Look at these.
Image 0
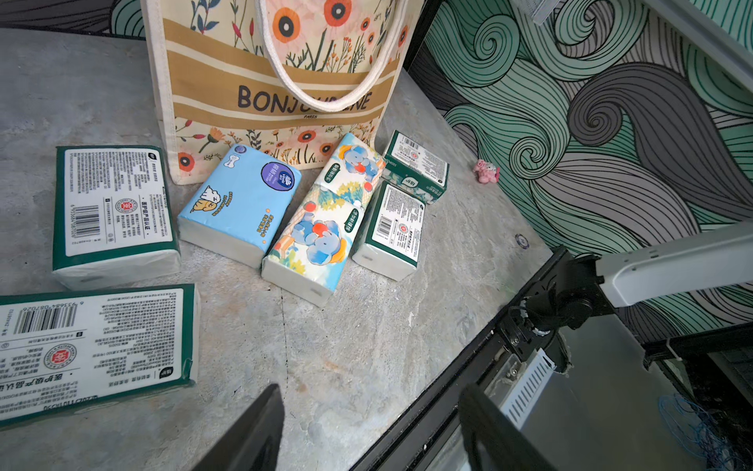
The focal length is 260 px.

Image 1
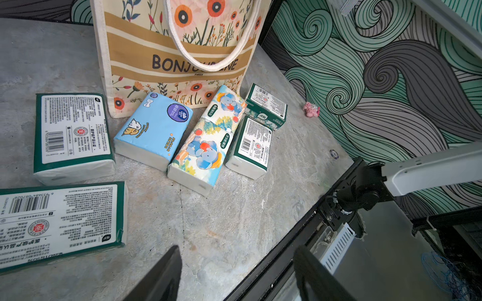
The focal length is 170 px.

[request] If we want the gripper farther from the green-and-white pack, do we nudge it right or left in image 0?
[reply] Right
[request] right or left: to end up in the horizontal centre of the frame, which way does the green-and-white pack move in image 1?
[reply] Right
